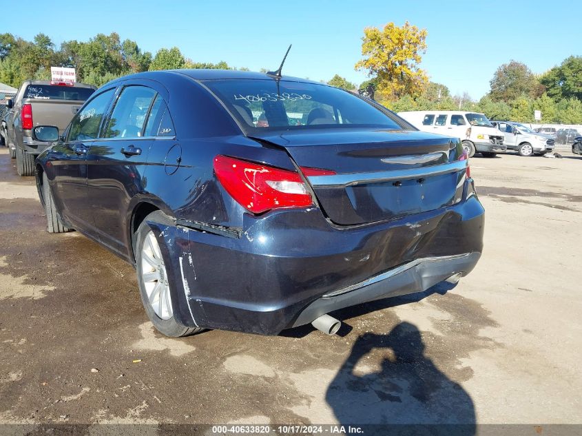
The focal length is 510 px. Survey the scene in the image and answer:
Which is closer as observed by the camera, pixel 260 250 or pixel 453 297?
pixel 260 250

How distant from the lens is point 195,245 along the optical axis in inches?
103

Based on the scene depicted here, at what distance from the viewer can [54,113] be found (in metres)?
9.88

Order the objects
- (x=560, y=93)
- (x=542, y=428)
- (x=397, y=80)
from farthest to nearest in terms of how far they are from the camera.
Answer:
(x=560, y=93) > (x=397, y=80) > (x=542, y=428)

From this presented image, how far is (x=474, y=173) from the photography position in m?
14.3

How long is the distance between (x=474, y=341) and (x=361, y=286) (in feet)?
3.75

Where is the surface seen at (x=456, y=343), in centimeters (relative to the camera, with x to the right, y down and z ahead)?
(105, 80, 326)

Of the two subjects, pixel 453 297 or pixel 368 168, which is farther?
pixel 453 297

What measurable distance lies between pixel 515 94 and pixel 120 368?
83.9 meters

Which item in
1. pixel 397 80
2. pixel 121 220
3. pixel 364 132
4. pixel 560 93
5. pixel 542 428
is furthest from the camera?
pixel 560 93

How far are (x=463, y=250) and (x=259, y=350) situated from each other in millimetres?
1382

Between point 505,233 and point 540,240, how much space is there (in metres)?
0.43

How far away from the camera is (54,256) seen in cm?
489

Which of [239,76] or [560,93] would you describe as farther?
[560,93]

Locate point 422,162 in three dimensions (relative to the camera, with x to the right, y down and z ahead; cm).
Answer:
(74, -31, 287)

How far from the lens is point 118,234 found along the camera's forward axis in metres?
3.63

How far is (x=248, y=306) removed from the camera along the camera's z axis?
2508 millimetres

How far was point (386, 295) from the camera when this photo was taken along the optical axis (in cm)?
279

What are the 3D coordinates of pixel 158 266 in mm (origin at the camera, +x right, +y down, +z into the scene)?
(-831, 306, 3205)

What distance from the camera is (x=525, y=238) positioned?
6258 mm

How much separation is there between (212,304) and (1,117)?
18042 mm

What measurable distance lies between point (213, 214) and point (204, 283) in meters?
0.36

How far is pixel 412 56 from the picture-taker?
131 ft
